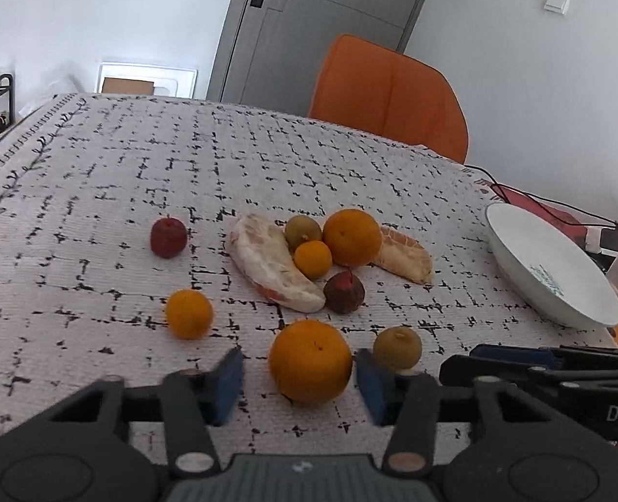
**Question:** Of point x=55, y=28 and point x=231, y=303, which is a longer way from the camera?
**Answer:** point x=55, y=28

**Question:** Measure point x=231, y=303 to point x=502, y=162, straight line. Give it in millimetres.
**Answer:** 1178

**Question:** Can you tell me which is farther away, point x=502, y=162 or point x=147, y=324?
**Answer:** point x=502, y=162

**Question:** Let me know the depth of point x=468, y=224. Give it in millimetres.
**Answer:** 408

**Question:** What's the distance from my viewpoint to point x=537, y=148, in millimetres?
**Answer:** 945

